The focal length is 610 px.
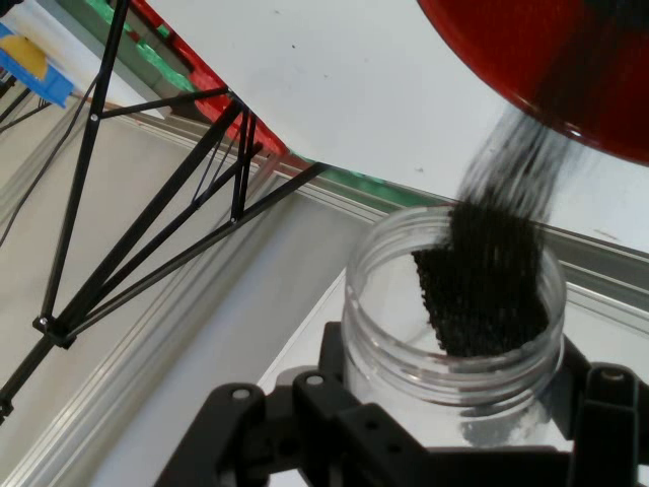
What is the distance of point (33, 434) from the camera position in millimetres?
1268

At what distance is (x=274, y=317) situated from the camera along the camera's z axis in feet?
3.256

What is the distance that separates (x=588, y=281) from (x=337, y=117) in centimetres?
28.4

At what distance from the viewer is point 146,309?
1141 millimetres

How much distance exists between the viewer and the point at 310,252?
103.2 cm

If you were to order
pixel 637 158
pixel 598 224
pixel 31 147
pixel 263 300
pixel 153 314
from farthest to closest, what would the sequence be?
pixel 31 147
pixel 153 314
pixel 263 300
pixel 598 224
pixel 637 158

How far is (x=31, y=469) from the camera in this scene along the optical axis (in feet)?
3.485

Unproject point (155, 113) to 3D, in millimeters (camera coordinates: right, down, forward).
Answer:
(-353, -279, 1296)

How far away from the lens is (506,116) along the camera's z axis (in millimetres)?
392

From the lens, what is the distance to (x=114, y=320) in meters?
1.303

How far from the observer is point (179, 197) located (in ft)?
4.798

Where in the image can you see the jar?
(450, 336)

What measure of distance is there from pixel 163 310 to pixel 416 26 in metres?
0.862

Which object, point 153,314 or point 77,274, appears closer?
point 153,314

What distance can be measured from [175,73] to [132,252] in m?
0.461

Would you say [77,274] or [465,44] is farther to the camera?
[77,274]

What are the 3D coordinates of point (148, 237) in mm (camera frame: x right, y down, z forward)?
(-406, -17, 1428)

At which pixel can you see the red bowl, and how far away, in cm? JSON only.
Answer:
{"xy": [568, 60], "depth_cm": 23.9}

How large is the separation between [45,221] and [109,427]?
1.254 m
